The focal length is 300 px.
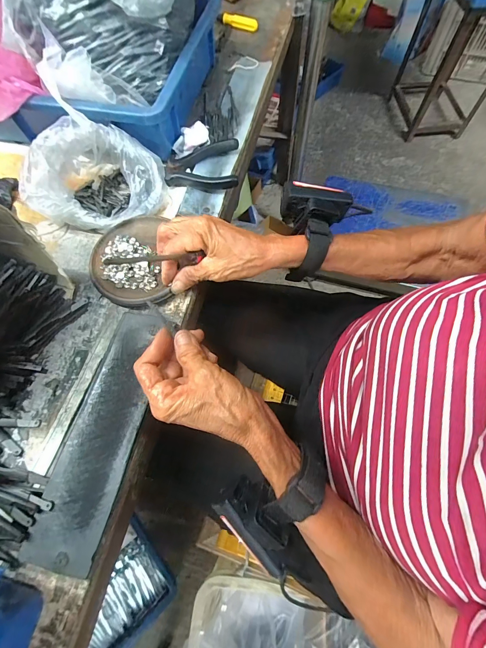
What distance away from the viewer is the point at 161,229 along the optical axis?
0.970 feet

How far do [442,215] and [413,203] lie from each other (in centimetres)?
10.2

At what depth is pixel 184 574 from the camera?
723mm

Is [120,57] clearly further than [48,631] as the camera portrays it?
Yes

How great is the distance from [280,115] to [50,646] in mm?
1224

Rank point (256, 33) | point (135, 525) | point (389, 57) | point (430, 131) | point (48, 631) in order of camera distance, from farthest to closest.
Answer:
point (389, 57) → point (430, 131) → point (135, 525) → point (256, 33) → point (48, 631)

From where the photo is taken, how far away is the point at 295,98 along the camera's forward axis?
3.013 ft

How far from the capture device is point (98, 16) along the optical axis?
0.345m

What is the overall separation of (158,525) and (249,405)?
0.746 metres

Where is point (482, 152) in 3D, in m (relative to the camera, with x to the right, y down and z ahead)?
(1.021, -0.732, 1.274)

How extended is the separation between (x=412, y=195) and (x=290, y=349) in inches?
37.43

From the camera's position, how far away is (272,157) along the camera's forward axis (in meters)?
1.139

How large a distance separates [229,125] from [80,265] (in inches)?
11.15

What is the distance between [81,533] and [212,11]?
0.660 meters

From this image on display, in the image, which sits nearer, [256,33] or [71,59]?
[71,59]

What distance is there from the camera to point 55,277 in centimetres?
32.0

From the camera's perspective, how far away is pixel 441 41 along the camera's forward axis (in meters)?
1.423

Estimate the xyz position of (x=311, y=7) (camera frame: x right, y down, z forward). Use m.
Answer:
(0.127, -0.587, 0.555)

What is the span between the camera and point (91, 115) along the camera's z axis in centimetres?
35.0

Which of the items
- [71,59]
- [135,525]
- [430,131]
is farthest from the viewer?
[430,131]

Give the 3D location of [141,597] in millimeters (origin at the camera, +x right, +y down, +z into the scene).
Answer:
(-231, 623, 680)

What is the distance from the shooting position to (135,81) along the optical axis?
38.2 cm

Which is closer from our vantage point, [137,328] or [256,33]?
[137,328]
